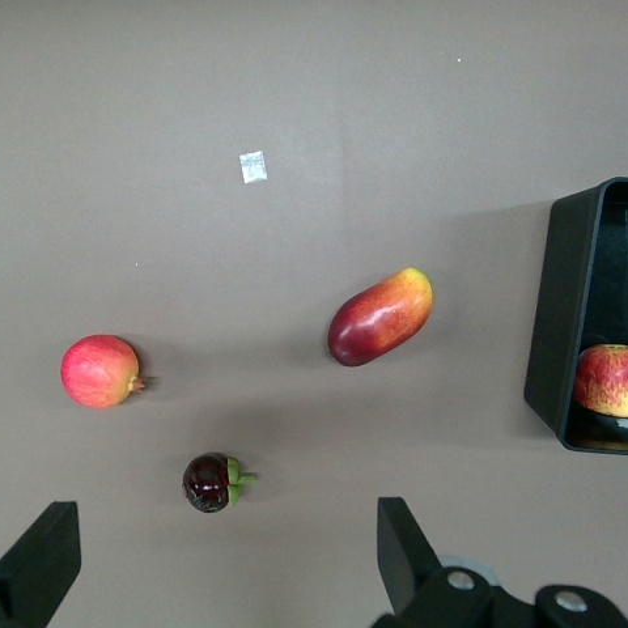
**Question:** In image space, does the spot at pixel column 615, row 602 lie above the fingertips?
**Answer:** No.

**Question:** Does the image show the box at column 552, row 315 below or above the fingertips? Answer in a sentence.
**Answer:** The box at column 552, row 315 appears above the fingertips in the image.

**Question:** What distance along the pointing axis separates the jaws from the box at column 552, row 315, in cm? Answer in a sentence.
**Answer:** Only counting the approach direction, the box at column 552, row 315 is forward of the fingertip plane by 33.2 centimetres.

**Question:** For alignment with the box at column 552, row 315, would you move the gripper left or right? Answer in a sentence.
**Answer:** Relative to my fingers, the box at column 552, row 315 is on my right.

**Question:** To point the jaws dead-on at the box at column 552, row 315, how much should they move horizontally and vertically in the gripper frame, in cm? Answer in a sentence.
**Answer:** In the gripper's own frame, pointing the fingers straight at the box at column 552, row 315 calls for a shift of 29.2 centimetres right and 3.7 centimetres up.

